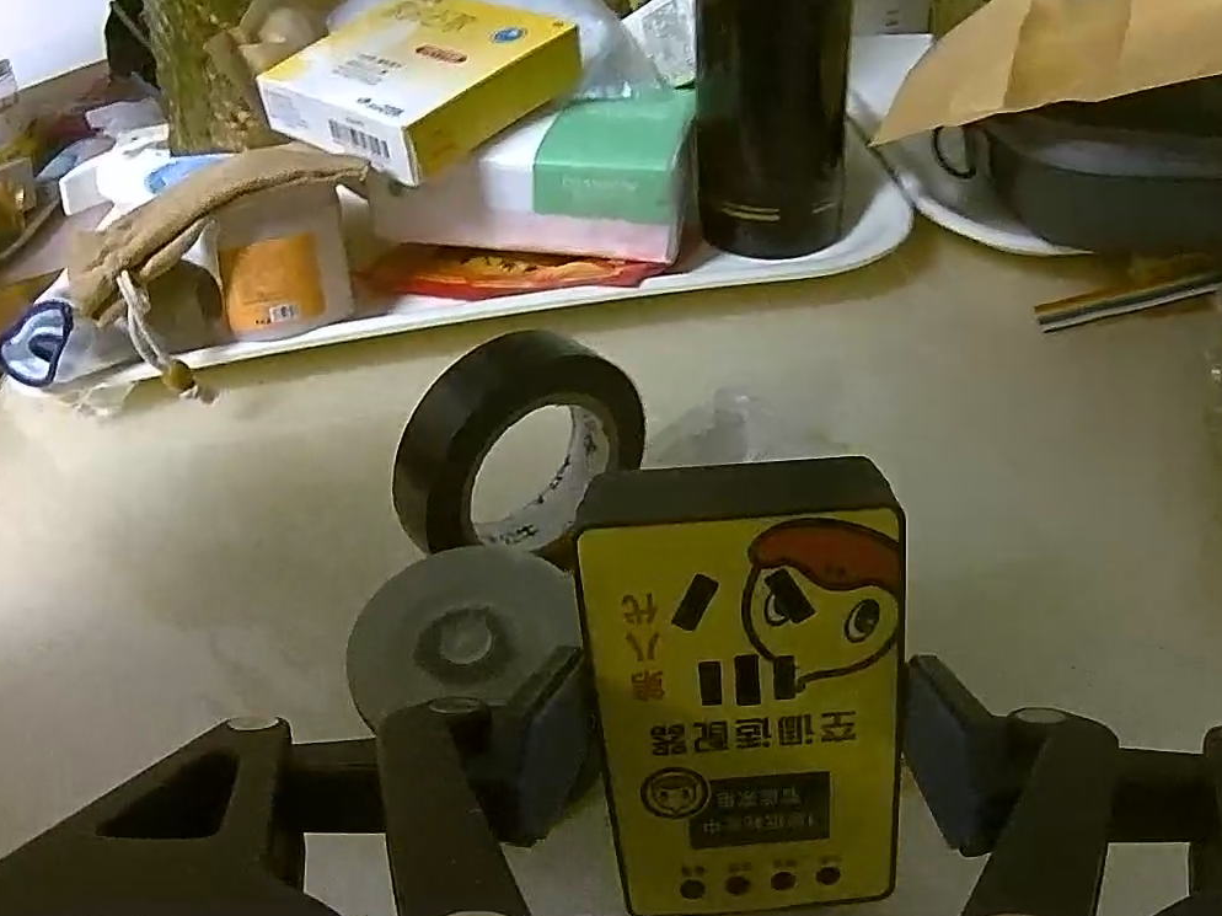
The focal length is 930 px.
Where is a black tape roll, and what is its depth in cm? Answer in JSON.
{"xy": [525, 370], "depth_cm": 22.6}
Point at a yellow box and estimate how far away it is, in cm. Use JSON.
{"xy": [423, 76], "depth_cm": 32.9}
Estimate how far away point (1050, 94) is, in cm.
31.3
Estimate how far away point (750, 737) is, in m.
0.127
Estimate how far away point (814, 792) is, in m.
0.129
